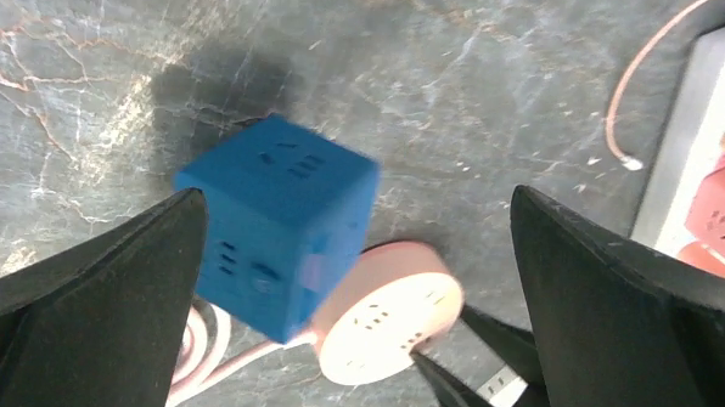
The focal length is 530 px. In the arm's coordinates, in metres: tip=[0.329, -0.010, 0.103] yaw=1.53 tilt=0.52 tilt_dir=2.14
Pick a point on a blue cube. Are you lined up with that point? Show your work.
Blue cube: at (288, 186)
Going straight down, the gripper lands at: (259, 62)
Gap right in the image ≈ -0.009 m, ignoring height (the point only appears right of the landing spot because of the viewpoint)
Gap up in the image ≈ -0.019 m
Image right, in the arm's axes = (cos(yaw), sin(yaw)) = (cos(1.53), sin(1.53)) = (0.041, 0.999)
Image up, in the arm's axes = (-sin(yaw), cos(yaw)) = (-0.999, 0.041)
Move = gap right * image right + gap up * image up = -0.009 * (0.041, 0.999) + (-0.019) * (-0.999, 0.041) = (0.019, -0.010) m
New position = tip + move = (0.329, -0.010) + (0.019, -0.010) = (0.348, -0.020) m
Length of the move = sqrt(0.019^2 + (-0.010)^2) = 0.021 m
Lined up (within 0.02 m)? 0.021 >= 0.02, so no
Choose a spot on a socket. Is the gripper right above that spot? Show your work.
Socket: at (392, 307)
Going straight down, the gripper lands at: (259, 62)
Gap right in the image ≈ 0.055 m
Gap up in the image ≈ -0.164 m
Image right, in the arm's axes = (cos(yaw), sin(yaw)) = (cos(1.53), sin(1.53)) = (0.041, 0.999)
Image up, in the arm's axes = (-sin(yaw), cos(yaw)) = (-0.999, 0.041)
Move = gap right * image right + gap up * image up = 0.055 * (0.041, 0.999) + (-0.164) * (-0.999, 0.041) = (0.166, 0.048) m
New position = tip + move = (0.329, -0.010) + (0.166, 0.048) = (0.495, 0.038) m
Length of the move = sqrt(0.166^2 + 0.048^2) = 0.173 m
Lined up (within 0.02 m)? 0.173 >= 0.02, so no
